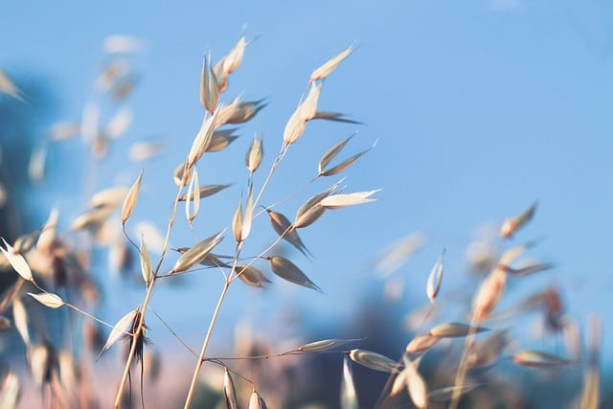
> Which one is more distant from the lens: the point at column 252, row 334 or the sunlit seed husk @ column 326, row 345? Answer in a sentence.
The point at column 252, row 334 sits farther back.
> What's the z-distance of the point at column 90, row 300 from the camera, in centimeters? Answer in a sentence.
It's about 56.8 cm away.
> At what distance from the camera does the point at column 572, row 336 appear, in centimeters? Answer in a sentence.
I'd say 49.9 cm.
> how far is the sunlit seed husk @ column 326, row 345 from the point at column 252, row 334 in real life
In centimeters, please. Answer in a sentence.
I'd say 14.6 cm.
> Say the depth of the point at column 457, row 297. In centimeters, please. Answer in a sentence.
The camera is 56.3 cm from the point at column 457, row 297.
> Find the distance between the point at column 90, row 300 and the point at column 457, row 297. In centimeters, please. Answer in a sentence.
I'd say 17.6 cm.
